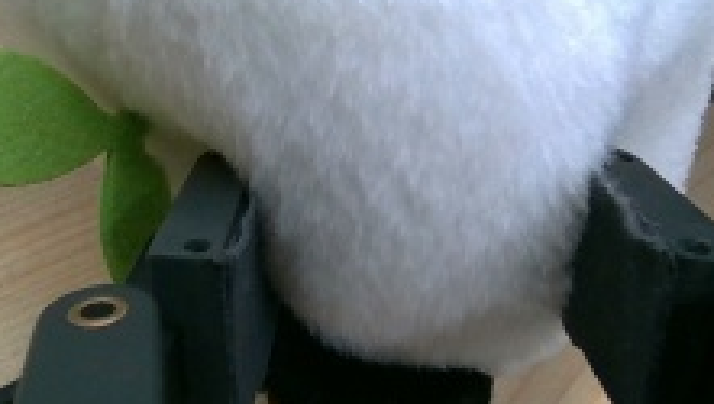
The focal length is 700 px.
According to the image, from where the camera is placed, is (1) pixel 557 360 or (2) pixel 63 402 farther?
(1) pixel 557 360

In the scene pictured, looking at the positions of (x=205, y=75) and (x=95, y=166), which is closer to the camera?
(x=205, y=75)

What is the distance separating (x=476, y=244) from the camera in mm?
82

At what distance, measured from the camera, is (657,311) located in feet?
0.23

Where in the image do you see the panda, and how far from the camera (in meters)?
(386, 40), 0.075 meters

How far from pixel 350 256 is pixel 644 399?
0.04m

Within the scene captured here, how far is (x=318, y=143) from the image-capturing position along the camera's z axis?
0.262 feet

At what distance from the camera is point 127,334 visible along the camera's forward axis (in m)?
0.07

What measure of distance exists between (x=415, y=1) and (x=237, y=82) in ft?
0.07

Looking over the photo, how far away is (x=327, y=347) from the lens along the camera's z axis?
9.4cm

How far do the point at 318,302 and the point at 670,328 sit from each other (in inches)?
1.60

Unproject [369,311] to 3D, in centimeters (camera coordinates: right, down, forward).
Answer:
(0.2, 1.4, 8.7)

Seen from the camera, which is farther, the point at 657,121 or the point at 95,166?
the point at 95,166

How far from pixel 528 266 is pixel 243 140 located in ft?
0.12

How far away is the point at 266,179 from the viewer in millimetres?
84

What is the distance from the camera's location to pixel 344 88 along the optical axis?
7.7 centimetres

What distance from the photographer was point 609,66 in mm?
82

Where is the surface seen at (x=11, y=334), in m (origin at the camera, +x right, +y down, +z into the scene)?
(-0.067, 0.025, 0.134)

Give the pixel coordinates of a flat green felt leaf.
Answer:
[4,121]
